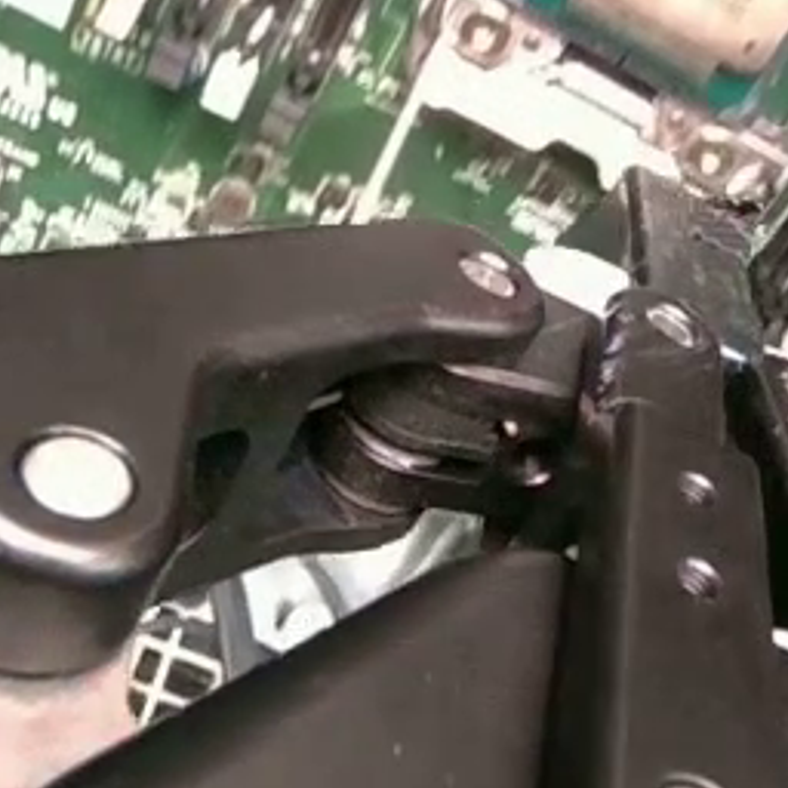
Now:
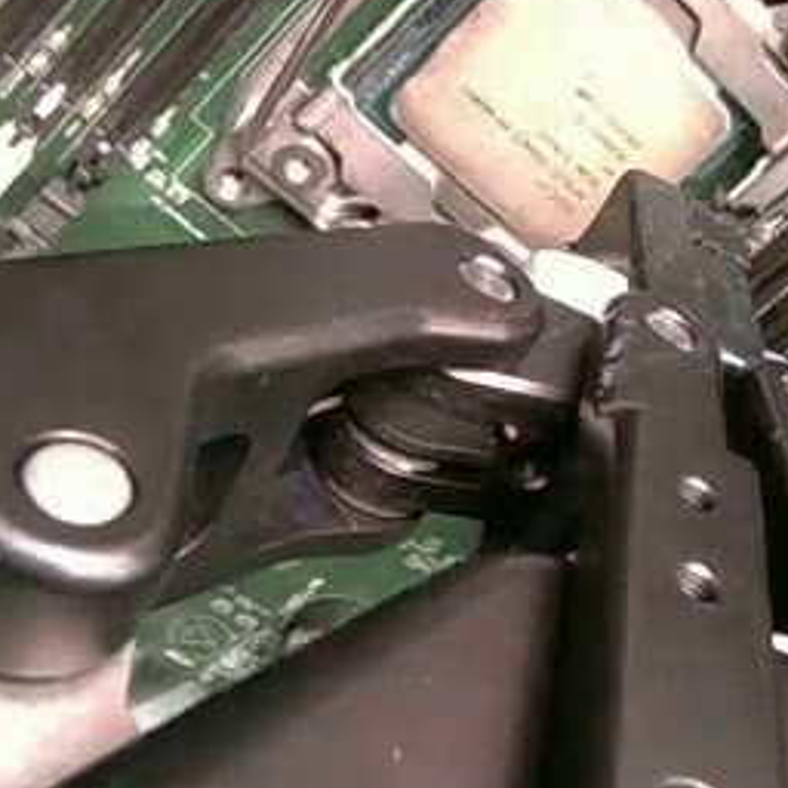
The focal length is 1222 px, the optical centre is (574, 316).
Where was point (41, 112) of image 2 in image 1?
[256, 37]
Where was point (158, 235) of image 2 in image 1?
[379, 131]
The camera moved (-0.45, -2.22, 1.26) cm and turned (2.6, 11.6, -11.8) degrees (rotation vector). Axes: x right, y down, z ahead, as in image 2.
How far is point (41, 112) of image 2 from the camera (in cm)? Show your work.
In image 1: (256, 37)
Lens distortion: small
Without the rotation = (256, 37) rotated by (-2.6, -11.6, 11.8) degrees = (45, -12)
Disparity in y = -12 - 112 = -124 px
Pixels from centre = -12 - 316 = -328 px
Depth = (focal length * move down - pixels from centre * move ahead) / disparity = (1222 * (-2.22) - (-328) * 1.26) / (-124) = (-2712.84 - (-413.28)) / (-124) = -2299.56 / (-124) = 18.5 cm
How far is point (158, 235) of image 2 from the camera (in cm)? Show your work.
In image 1: (379, 131)
Lens distortion: small
Without the rotation = (379, 131) rotated by (-2.6, -11.6, 11.8) degrees = (156, 115)
Disparity in y = 115 - 235 = -120 px
Pixels from centre = 115 - 316 = -201 px
Depth = (focal length * move down - pixels from centre * move ahead) / disparity = (1222 * (-2.22) - (-201) * 1.26) / (-120) = (-2712.84 - (-253.26)) / (-120) = -2459.58 / (-120) = 20.5 cm
